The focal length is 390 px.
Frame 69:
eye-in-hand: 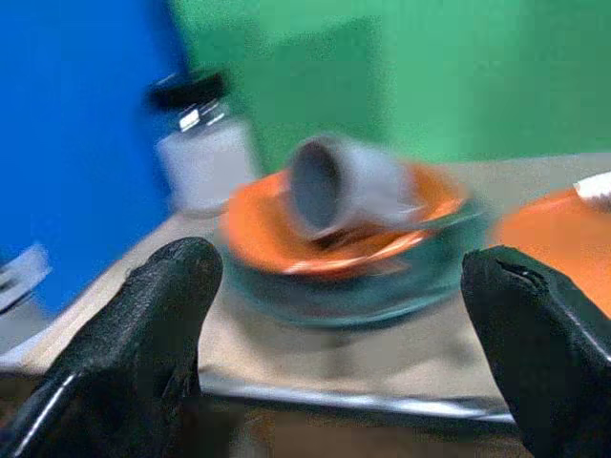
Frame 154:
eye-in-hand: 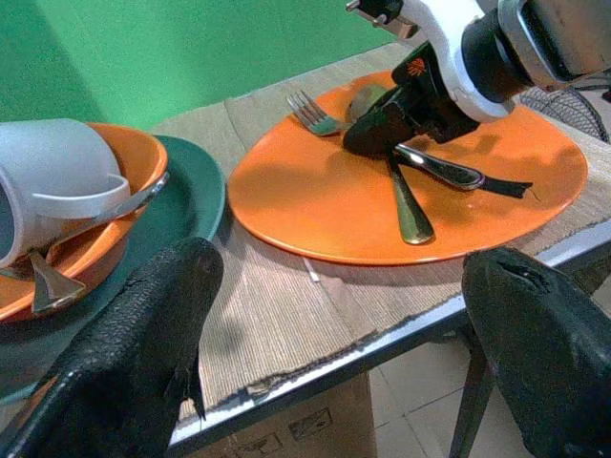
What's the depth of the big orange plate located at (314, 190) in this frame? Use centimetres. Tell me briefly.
Estimated at 28 cm.

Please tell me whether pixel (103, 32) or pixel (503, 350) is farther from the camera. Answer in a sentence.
Pixel (103, 32) is the farther one.

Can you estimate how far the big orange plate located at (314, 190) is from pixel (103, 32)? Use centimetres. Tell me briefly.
approx 25 cm

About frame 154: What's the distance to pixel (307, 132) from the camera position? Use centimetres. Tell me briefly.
Estimated at 33 cm.

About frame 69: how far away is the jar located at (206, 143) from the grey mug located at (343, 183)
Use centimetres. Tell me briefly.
21 cm

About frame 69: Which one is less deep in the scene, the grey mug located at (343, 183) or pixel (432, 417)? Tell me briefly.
Closer: pixel (432, 417)

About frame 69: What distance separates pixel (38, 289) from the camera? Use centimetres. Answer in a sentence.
That's 35 cm.

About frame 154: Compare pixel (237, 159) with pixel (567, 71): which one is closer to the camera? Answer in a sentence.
I'd say pixel (567, 71).

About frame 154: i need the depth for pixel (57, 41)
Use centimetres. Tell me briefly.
Roughly 34 cm from the viewpoint.

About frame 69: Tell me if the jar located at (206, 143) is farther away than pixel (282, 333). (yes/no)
Yes.

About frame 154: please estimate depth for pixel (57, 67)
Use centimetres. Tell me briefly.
Somewhere near 35 cm.

